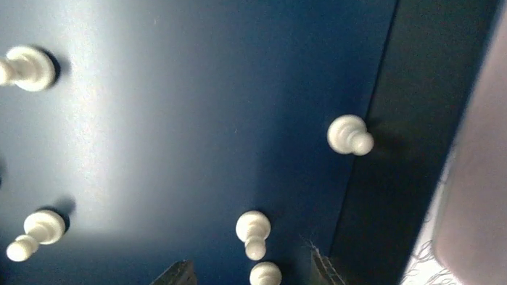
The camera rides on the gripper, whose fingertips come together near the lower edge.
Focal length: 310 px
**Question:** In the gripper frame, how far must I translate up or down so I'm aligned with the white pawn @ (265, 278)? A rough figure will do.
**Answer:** Down: 4 cm.

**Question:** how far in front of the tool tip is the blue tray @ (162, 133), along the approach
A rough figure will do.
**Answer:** Approximately 5 cm.

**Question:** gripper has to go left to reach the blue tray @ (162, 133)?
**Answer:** yes

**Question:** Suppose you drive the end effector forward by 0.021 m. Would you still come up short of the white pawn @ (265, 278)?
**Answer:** yes

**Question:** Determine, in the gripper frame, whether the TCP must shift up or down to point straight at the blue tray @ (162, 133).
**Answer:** Up.

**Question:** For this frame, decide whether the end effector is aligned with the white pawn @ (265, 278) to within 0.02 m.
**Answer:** no

